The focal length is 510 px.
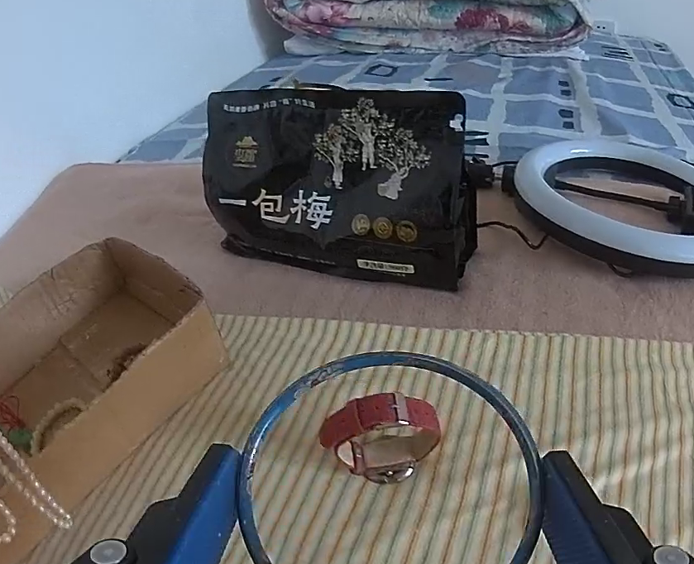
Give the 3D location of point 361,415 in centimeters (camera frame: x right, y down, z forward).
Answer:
(0.7, 6.7, 25.0)

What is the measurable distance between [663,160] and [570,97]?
1.025ft

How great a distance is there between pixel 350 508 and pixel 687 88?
1038 millimetres

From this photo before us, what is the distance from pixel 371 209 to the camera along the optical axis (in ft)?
1.277

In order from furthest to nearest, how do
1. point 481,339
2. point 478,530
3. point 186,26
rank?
point 186,26, point 481,339, point 478,530

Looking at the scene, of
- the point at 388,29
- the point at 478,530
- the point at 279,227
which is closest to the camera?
the point at 478,530

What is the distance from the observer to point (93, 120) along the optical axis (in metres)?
0.743

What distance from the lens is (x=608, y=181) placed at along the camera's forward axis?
498 mm

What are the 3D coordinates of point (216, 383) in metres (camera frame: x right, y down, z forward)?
(-0.094, 0.071, 0.351)

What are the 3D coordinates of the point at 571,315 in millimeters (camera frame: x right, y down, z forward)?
(167, 24, 355)

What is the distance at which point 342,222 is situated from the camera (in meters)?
0.406

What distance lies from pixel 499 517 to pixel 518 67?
904mm

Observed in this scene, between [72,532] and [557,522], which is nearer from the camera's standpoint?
[557,522]

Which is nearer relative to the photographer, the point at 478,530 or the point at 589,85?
the point at 478,530

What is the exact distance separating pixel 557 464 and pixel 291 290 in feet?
1.108

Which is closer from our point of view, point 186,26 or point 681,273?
point 681,273

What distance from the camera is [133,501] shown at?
27.8 centimetres

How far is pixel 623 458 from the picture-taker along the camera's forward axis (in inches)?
9.92

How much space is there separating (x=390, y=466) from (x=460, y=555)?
6.7cm

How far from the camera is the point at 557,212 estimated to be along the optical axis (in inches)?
16.00

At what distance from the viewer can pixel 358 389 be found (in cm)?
32.7

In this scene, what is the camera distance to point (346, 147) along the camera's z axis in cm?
38.4

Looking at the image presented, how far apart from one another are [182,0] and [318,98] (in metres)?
0.720
